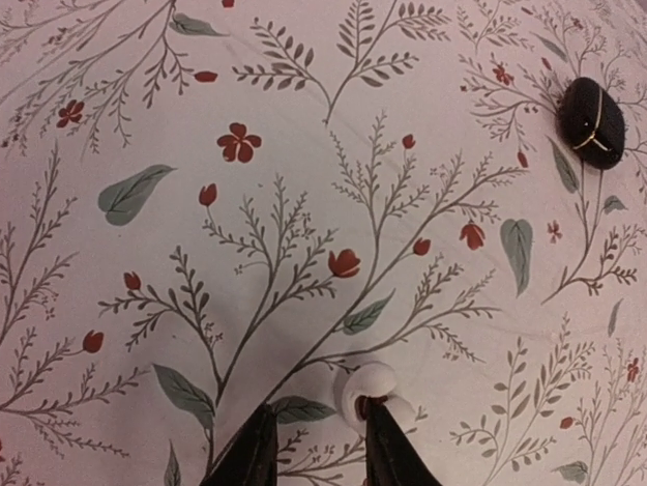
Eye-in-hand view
Q1. how far away is the surface at column 79, row 464 from the camera in this shot
A1. It's 9.5 cm away.

Q2. how far away is the surface at column 233, row 95 from the camera in this shot
A2. It's 13.3 cm away.

Q3. how far away is the surface at column 190, row 446 from the camera in this shot
A3. It's 10.5 cm away.

Q4. how far away is the surface at column 319, row 106 from the camera in this shot
A4. It's 13.7 cm away.

